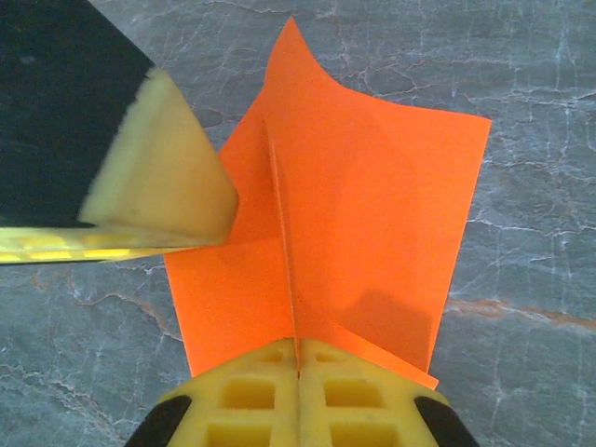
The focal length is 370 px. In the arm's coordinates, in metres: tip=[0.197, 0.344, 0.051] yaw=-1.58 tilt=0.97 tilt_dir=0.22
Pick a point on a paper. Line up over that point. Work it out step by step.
Paper: at (355, 182)
Spot straight below the gripper: (336, 369)
Offset right in the picture: about 0.013 m
Offset up in the picture: about 0.068 m
Picture right, in the arm's axes = (cos(yaw), sin(yaw)) = (cos(-1.58), sin(-1.58)) = (-0.009, -1.000)
Picture up, in the arm's axes = (-sin(yaw), cos(yaw)) = (1.000, -0.009)
Move = offset right * picture right + offset up * picture up = 0.013 * (-0.009, -1.000) + 0.068 * (1.000, -0.009) = (0.068, -0.014) m
New position = tip + move = (0.197, 0.344) + (0.068, -0.014) = (0.265, 0.330) m
Length of the move = sqrt(0.068^2 + (-0.014)^2) = 0.069 m
Lined up before the move (within 0.02 m)? 0.069 >= 0.02, so no
